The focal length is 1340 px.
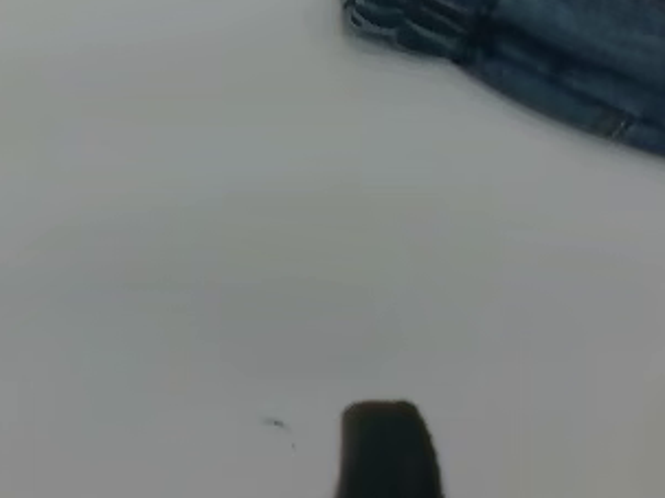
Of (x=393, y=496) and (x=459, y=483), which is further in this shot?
(x=459, y=483)

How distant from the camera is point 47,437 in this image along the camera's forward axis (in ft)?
1.34

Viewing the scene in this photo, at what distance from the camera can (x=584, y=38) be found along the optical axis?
44.4cm

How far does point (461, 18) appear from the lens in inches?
17.52

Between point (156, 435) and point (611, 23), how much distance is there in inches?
7.82

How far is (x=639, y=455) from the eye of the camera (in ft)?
1.35

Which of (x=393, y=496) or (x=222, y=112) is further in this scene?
(x=222, y=112)

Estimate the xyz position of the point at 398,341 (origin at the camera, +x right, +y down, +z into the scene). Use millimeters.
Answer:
(20, 29, 424)

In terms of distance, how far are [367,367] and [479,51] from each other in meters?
0.11

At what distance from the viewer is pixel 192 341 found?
0.42m

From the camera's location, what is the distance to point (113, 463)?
1.336ft

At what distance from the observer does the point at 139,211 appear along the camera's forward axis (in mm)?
438

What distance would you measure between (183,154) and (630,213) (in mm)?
147

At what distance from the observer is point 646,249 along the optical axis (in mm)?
437

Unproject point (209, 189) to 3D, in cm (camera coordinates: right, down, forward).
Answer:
(-4.0, -2.0, 44.1)

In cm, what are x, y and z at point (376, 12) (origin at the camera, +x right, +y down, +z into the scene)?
(1.5, -7.9, 44.6)

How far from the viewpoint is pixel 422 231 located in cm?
43.8

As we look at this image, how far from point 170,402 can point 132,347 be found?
0.02 meters

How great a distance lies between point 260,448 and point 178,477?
0.03m

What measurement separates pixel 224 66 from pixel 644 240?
149mm
